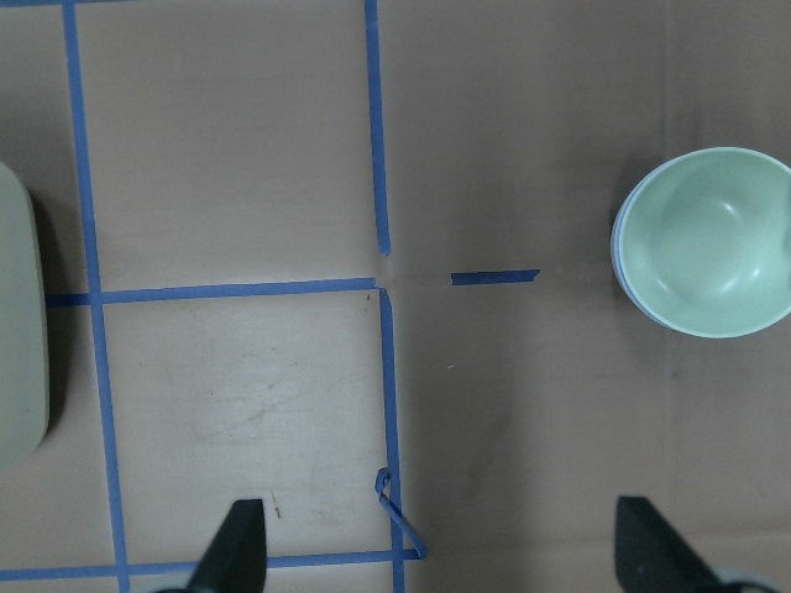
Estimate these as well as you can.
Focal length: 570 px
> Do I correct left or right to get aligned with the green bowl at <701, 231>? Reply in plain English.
Relative to my fingers, the green bowl at <701, 231> is on my right.
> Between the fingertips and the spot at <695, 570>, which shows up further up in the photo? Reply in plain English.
In the photo, the fingertips appear further up.
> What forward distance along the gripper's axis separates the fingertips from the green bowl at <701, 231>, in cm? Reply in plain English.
Depth-wise, along the approach, the green bowl at <701, 231> lies in front of the fingers by 32 cm.
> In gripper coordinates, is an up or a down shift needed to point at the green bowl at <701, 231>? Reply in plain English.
To aim directly at the green bowl at <701, 231>, the end effector must shift, in its own frame, up.
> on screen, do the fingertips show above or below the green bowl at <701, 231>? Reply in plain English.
In the photo, the fingertips are below the green bowl at <701, 231>.
